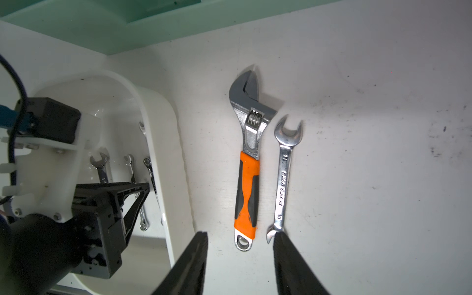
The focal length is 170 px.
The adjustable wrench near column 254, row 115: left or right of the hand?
Right.
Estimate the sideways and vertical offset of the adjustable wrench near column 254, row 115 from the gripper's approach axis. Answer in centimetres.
Right by 1.8 centimetres, up by 3.7 centimetres.
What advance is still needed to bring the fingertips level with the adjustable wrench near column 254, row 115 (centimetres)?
10.9 centimetres.
